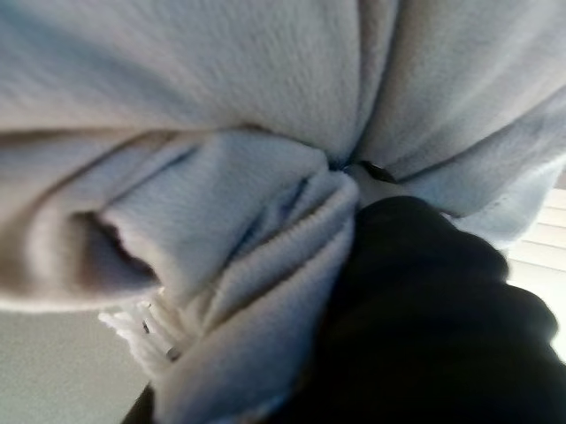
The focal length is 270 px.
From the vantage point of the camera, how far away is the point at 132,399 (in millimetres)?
902

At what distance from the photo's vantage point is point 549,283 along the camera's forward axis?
4.088 feet

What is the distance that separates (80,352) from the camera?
73.4 centimetres

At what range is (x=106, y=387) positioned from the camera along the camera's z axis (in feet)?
2.69

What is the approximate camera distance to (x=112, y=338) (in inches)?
32.29

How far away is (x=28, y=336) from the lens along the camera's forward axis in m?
0.62

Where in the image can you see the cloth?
[221, 203]

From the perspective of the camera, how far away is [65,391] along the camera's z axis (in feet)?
2.35
